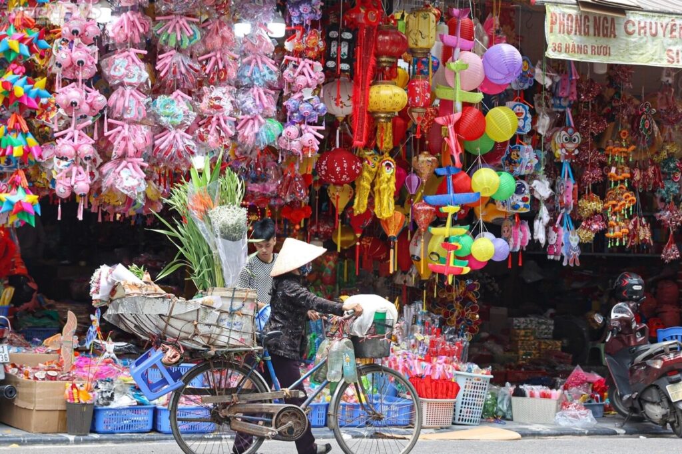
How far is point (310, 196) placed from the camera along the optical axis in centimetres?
1052

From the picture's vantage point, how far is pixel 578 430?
9531 mm

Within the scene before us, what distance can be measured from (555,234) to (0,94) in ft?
18.0

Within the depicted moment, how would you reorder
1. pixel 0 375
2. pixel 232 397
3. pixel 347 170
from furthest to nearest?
1. pixel 347 170
2. pixel 0 375
3. pixel 232 397

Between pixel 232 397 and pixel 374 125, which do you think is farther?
pixel 374 125

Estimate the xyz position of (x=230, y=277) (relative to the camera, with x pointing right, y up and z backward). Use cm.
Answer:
(-70, -32, -671)

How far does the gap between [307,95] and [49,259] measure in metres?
4.62

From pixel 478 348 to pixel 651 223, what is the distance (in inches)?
112

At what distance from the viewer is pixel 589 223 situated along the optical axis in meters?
10.8

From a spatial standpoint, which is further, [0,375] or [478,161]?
[478,161]

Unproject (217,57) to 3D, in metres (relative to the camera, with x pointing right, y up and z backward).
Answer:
(-1.00, 1.38, -8.62)

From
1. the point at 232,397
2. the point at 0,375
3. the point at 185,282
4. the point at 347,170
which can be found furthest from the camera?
the point at 185,282

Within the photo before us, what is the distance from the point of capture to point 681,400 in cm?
923

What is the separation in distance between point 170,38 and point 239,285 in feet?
7.74

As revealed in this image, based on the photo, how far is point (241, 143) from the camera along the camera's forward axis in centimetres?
880

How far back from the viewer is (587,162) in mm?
10875

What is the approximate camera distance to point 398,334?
32.6ft

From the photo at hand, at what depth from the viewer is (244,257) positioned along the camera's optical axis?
6.76m

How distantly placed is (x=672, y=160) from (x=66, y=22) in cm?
653

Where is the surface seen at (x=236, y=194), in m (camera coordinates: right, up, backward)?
(-0.68, 0.21, -6.91)

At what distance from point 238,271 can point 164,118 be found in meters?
2.14

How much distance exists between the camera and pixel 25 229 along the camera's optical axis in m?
12.0

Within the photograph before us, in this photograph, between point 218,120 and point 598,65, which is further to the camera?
point 598,65
